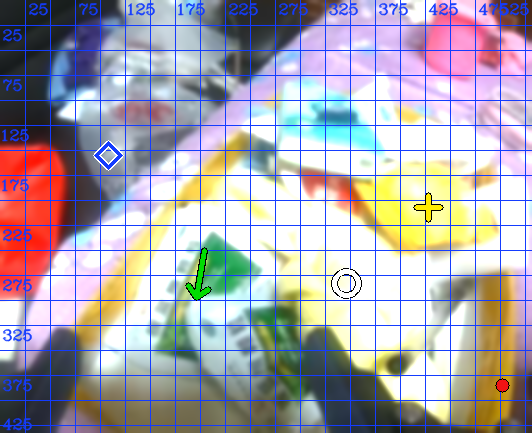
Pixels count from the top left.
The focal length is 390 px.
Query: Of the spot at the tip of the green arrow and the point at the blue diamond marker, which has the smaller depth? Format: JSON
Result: {"result": "spot at the tip of the green arrow"}
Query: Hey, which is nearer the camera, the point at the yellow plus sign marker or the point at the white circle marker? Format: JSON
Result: {"result": "point at the white circle marker"}
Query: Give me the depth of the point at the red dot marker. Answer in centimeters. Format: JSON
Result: {"result_cm": 14.4}
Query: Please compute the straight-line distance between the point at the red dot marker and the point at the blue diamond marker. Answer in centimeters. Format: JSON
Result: {"result_cm": 70.0}
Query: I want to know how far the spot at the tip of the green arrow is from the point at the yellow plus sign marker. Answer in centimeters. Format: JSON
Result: {"result_cm": 12.0}
